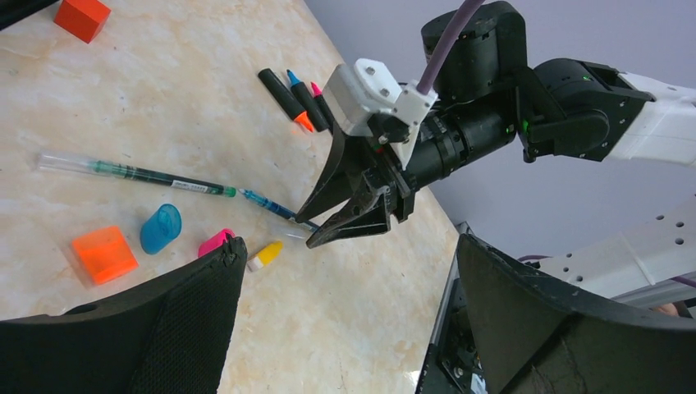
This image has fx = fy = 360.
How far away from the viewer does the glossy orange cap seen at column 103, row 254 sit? The camera sees the glossy orange cap seen at column 103, row 254 at a depth of 21.7 centimetres.
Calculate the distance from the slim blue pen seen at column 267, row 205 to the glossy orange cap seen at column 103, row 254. The distance separating the slim blue pen seen at column 267, row 205 and the glossy orange cap seen at column 103, row 254 is roughly 15.6 centimetres.
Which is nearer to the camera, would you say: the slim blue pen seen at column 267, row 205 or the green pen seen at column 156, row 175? Measured from the camera, the closer of the slim blue pen seen at column 267, row 205 and the green pen seen at column 156, row 175 is the green pen.
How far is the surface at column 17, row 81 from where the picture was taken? The range from the camera to the surface at column 17, row 81 is 23.8 centimetres.
